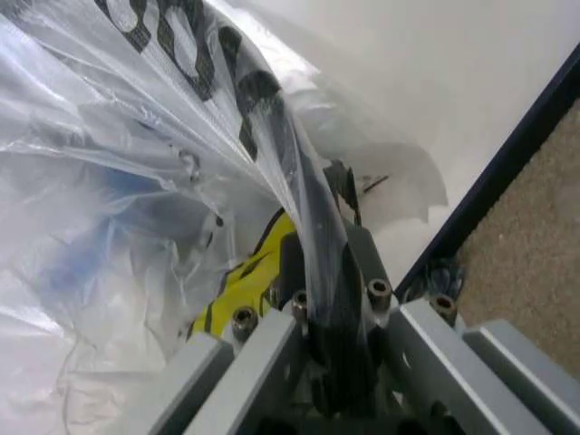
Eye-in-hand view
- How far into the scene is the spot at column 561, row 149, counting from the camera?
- 38.7 centimeters.
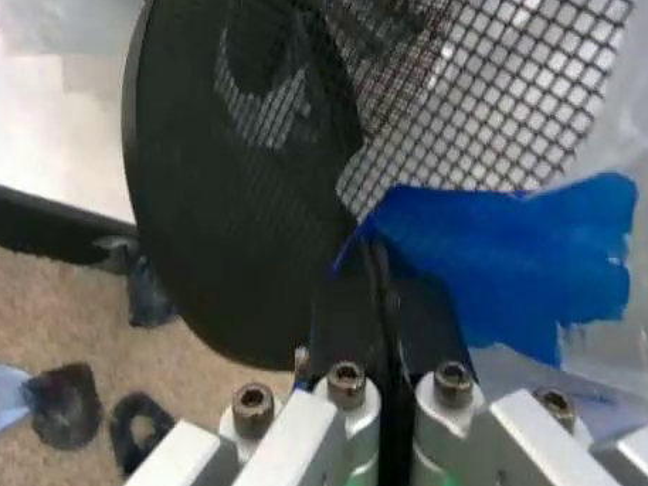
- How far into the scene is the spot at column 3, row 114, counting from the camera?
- 35.6 centimeters.
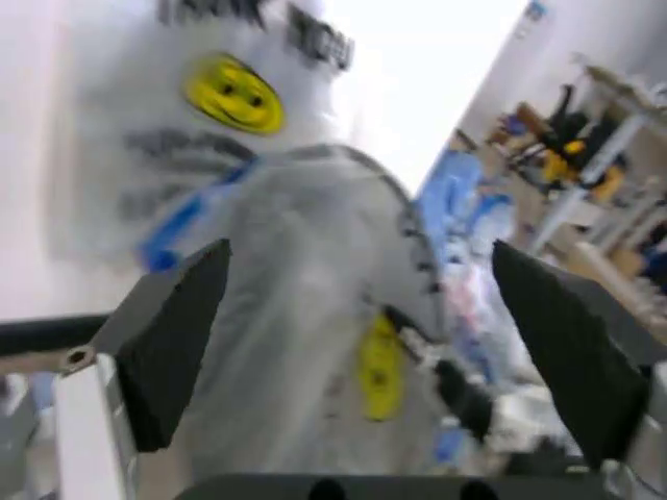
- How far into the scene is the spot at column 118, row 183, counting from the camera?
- 37.1 centimeters.
